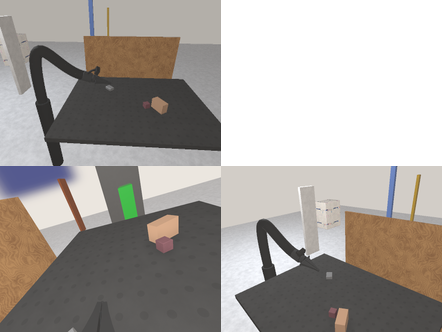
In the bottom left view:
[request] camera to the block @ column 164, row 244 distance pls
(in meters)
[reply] 0.31 m
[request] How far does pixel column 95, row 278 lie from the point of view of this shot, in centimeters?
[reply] 32 cm
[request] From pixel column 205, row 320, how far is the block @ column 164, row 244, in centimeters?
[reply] 19 cm
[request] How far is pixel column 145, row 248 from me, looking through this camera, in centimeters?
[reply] 37 cm
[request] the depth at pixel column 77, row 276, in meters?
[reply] 0.35 m
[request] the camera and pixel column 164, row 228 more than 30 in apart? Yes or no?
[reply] no
